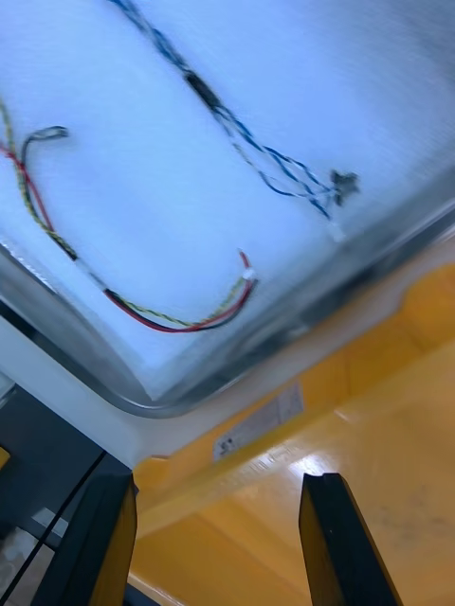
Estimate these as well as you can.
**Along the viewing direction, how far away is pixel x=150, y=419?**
The z-distance from the camera to pixel x=150, y=419 is 27.8 centimeters.

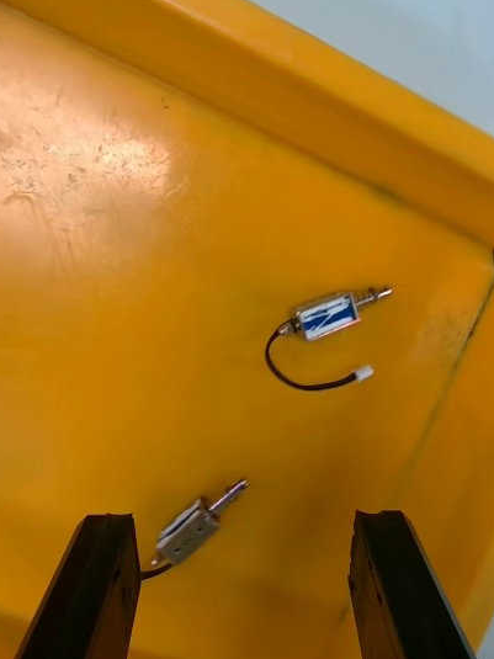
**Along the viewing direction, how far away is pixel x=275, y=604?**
The z-distance from the camera to pixel x=275, y=604 is 27.0 centimeters.

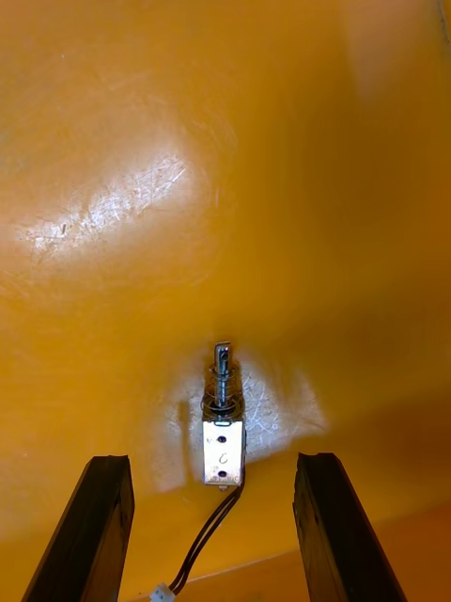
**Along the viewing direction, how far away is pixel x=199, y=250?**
The z-distance from the camera to pixel x=199, y=250 is 11.4 centimeters.

